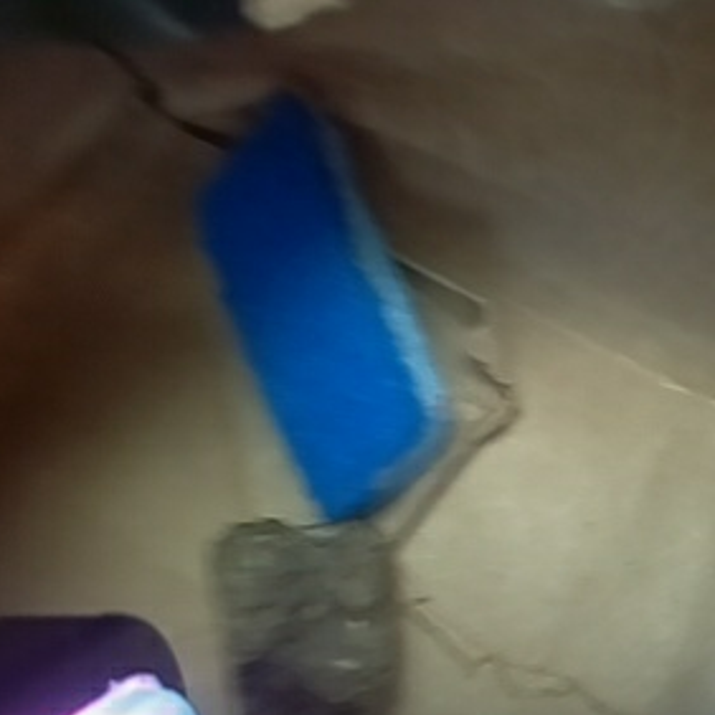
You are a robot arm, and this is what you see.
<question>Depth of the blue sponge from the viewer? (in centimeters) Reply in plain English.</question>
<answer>Around 14.7 centimetres.</answer>
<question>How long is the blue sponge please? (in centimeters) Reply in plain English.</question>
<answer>It measures roughly 7.1 centimetres.</answer>
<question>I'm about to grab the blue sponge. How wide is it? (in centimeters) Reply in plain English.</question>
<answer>About 3.0 centimetres, judging by the image.</answer>
